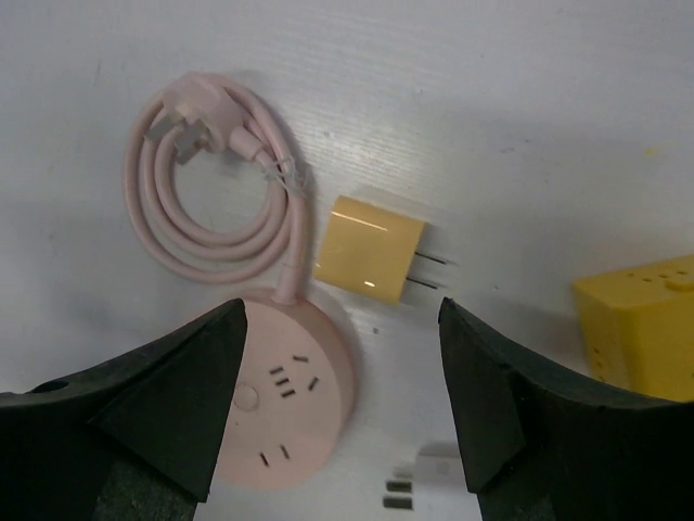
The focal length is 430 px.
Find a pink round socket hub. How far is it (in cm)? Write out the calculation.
Location: (293, 402)
Edge pixels: (276, 488), (307, 300)
Size in pixels = √((307 − 276)² + (488 − 300)²) = 191 px
True size ≈ 9.6 cm
Depth = focal length × true size / size in pixels = 430 × 9.6 / 191 = 21.6 cm
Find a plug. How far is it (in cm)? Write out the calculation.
Location: (198, 105)
Edge pixels: (178, 163), (231, 97)
Size in pixels = √((231 − 178)² + (163 − 97)²) = 85 px
True size ≈ 3.9 cm
Depth = focal length × true size / size in pixels = 430 × 3.9 / 85 = 19.7 cm
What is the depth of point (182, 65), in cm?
22.7
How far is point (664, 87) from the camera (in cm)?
18.5
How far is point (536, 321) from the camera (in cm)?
20.7
